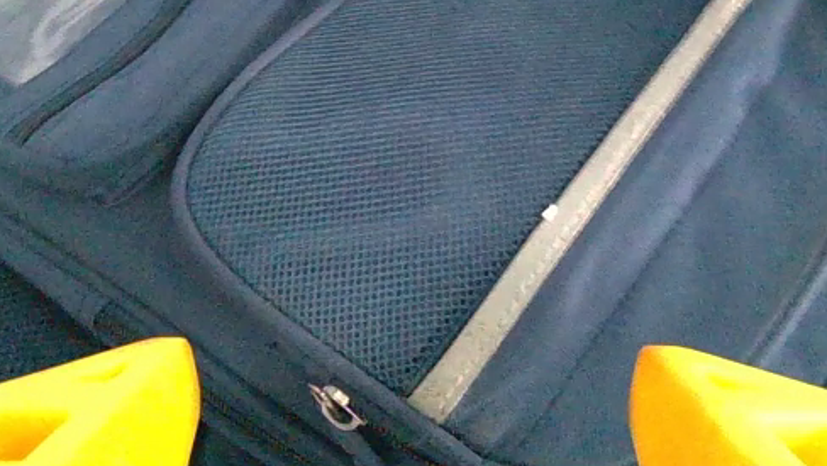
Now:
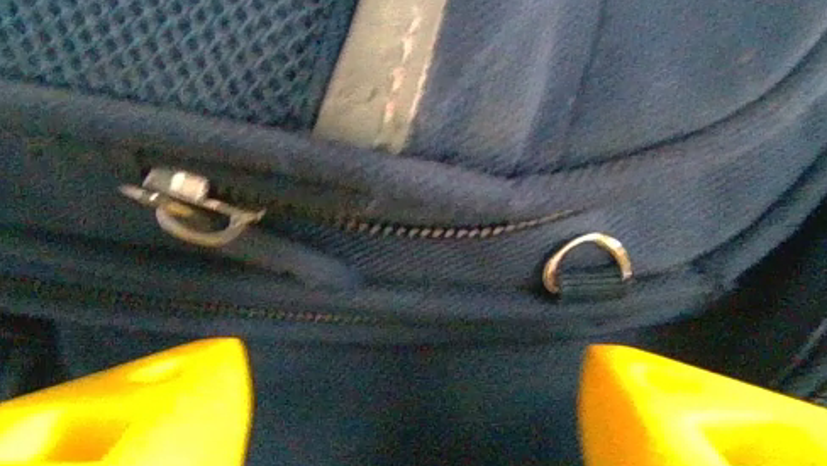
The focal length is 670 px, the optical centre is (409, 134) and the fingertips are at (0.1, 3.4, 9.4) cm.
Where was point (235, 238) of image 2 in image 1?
[348, 430]
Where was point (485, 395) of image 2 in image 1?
out of view
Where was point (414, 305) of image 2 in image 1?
out of view
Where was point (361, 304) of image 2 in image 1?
out of view
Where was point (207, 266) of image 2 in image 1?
[313, 435]
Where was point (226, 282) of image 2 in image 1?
[314, 444]
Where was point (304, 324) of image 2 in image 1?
out of view
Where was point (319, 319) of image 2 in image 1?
out of view
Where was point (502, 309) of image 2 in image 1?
out of view
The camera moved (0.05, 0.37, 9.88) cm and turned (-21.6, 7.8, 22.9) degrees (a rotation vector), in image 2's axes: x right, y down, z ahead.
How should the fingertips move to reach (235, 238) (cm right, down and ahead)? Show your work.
Match in image 1: (348, 430)
Lens distortion: small
Corrected for the turn = (348, 430) rotated by (21.6, -7.8, -22.9) degrees = (329, 185)
Shift in x = 329 − 235 = 94 px
Pixels from centre = 329 − 409 = -80 px
Depth = (focal length × move right − pixels from centre × move ahead) / shift = (670 × 0.05 − (-80) × 9.88) / 94 = (33.5 − (-790.4)) / 94 = 823.9 / 94 = 8.8 cm
Right of the camera = (x − centre x) × depth / focal length = (235 − 409) × 8.8 / 670 = -2.3 cm
Down from the camera = (y − centre y) × depth / focal length = (238 − 134) × 8.8 / 670 = 1.4 cm
Offset = (right, down, depth) − fingertips = (-2.3, 1.4, 8.8) − (0.1, 3.4, 9.4) = (-2.4, -2.0, -0.6) cm
Would the fingertips close on that exact spot? no
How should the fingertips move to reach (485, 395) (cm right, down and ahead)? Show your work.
Match in image 1: out of view, so can't triangulate
Depth by eye ≈ 10.6 cm
Right of the camera = (x − centre x) × depth / focal length = (485 − 409) × 10.6 / 670 = 1.2 cm
Down from the camera = (y − centre y) × depth / focal length = (395 − 134) × 10.6 / 670 = 4.1 cm
Offset = (right, down, depth) − fingertips = (1.2, 4.1, 10.6) − (0.1, 3.4, 9.4) = (1.1, 0.7, 1.2) cm
Would the fingertips close on that exact spot? maybe
